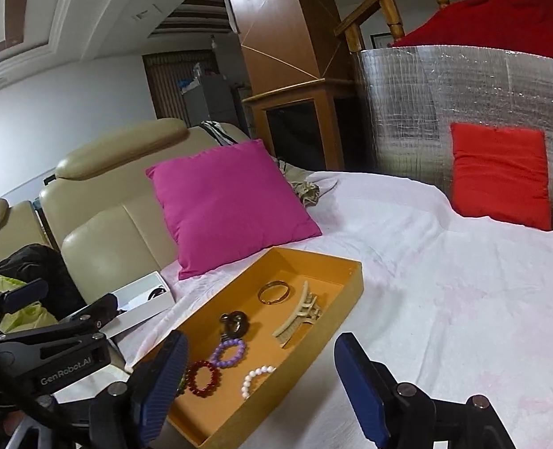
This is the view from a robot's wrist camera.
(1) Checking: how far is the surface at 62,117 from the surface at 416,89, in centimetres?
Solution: 426.6 cm
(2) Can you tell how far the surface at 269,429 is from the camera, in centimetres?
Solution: 26.6 cm
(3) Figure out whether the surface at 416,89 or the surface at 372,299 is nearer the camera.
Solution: the surface at 372,299
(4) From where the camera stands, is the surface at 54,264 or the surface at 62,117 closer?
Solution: the surface at 54,264
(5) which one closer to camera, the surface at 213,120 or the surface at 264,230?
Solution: the surface at 264,230
